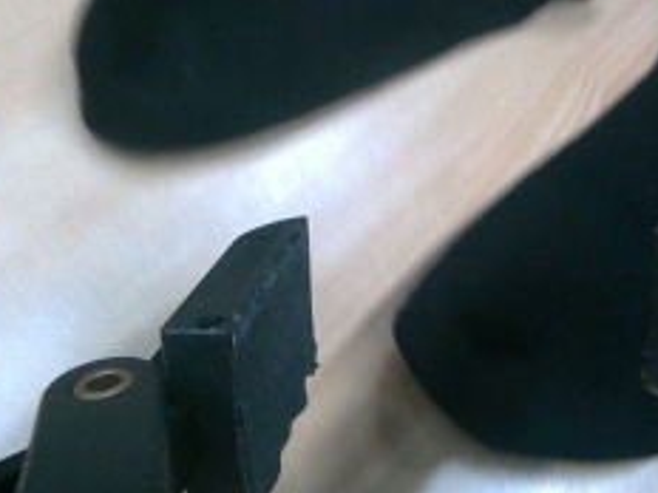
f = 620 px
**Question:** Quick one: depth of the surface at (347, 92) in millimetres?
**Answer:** 179

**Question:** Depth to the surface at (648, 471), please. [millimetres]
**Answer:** 138

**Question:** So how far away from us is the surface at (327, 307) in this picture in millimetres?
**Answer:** 148

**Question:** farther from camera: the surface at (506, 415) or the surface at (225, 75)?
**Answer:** surface at (225, 75)

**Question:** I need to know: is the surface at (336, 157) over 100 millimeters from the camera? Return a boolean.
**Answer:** true

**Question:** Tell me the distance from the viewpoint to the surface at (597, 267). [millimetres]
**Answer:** 161

